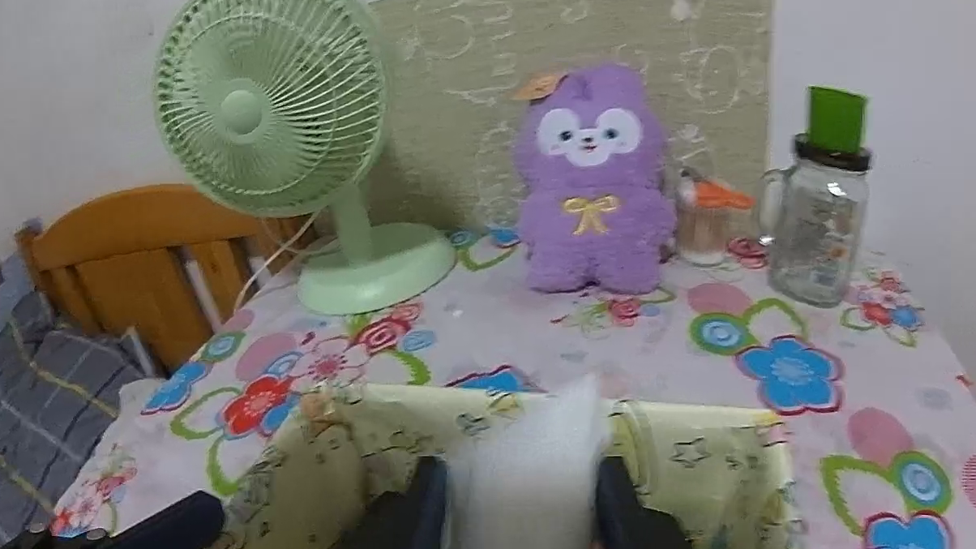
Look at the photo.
Input: Determine if the purple plush toy sits right or left of the green desk fan in the picture.
Output: right
Input: which way does the purple plush toy move in the image to get to the green desk fan, up or down?
Output: up
Input: Does the purple plush toy have a width below 200 mm? Answer yes or no.
Output: yes
